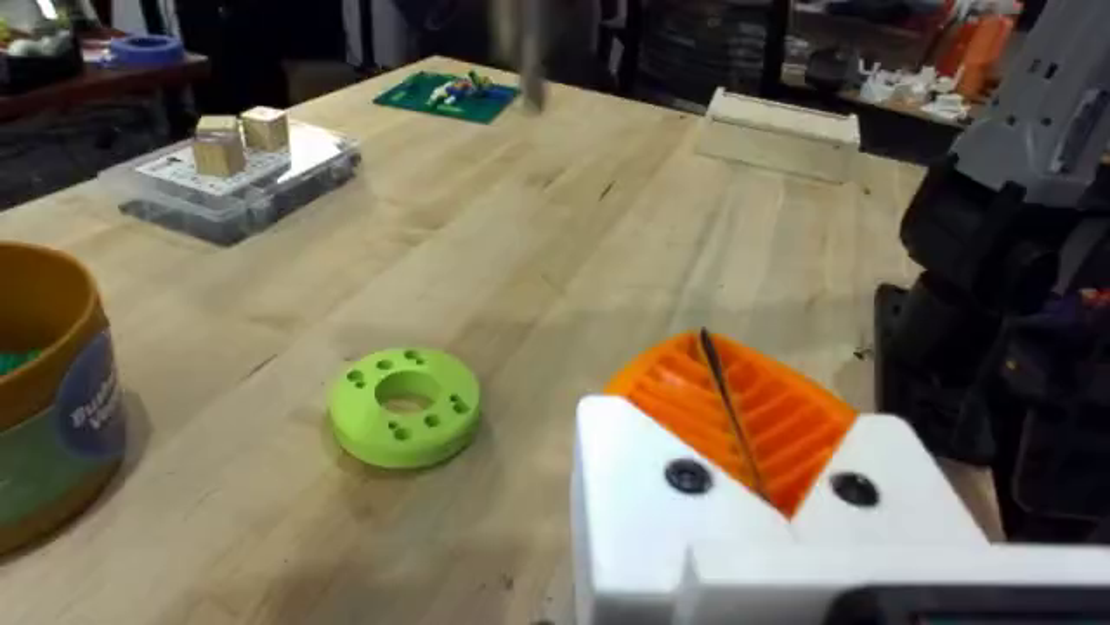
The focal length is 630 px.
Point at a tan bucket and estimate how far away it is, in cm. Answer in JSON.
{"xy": [42, 417], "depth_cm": 27.0}
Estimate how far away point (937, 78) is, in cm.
207.5
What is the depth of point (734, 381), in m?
0.146
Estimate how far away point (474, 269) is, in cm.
53.2
